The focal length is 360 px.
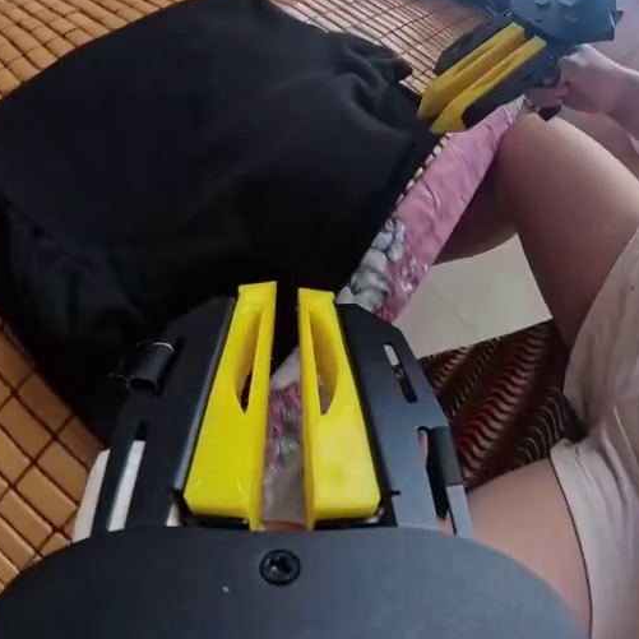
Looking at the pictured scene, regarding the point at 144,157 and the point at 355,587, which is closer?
the point at 355,587

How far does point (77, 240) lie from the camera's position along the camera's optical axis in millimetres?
252

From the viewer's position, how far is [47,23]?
0.295 m

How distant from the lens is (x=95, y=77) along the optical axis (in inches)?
11.43

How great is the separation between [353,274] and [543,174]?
0.394 meters

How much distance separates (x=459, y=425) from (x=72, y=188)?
643 mm

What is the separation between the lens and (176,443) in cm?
7.1

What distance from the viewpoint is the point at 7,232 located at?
0.756ft

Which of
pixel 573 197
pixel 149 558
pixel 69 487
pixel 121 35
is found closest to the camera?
pixel 149 558

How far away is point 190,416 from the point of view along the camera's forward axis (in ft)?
0.249

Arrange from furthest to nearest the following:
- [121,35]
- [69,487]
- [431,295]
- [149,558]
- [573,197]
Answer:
[431,295] > [573,197] > [121,35] > [69,487] > [149,558]

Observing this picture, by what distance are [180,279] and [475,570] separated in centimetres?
28.1

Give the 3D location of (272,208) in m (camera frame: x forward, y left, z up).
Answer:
(0.322, 0.043, 0.102)

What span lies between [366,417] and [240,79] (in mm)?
413

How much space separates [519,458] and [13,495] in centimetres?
56.2

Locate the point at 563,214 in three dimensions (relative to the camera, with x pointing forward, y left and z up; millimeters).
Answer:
(456, -368, 147)

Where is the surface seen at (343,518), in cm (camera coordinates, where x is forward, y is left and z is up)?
(6.6, -0.5, -3.9)

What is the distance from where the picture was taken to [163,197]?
288mm

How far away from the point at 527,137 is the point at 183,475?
68.2 centimetres

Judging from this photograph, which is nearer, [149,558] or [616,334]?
[149,558]

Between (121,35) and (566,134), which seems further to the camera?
(566,134)

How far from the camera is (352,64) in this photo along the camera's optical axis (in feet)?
1.375

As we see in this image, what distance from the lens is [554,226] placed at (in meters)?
0.471
